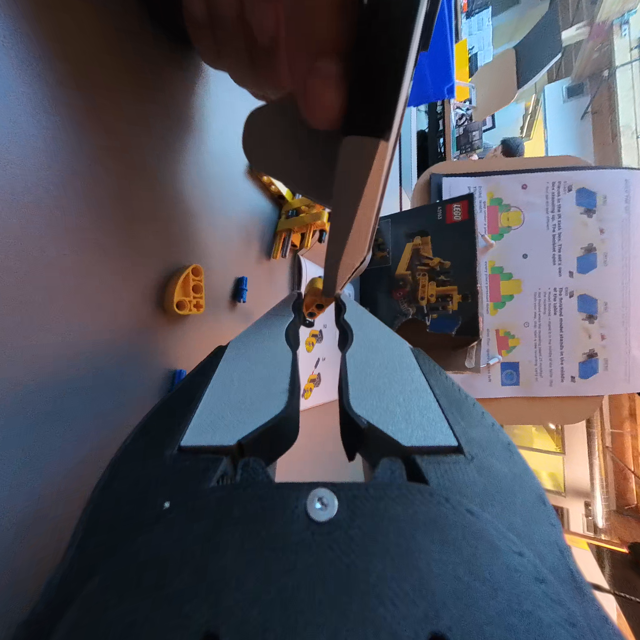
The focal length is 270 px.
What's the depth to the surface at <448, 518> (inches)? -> around 1.9 inches
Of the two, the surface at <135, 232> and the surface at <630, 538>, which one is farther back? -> the surface at <630, 538>
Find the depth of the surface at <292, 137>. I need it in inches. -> around 4.0 inches
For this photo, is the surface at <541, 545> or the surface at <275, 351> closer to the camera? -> the surface at <541, 545>
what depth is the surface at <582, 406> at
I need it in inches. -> around 13.6 inches
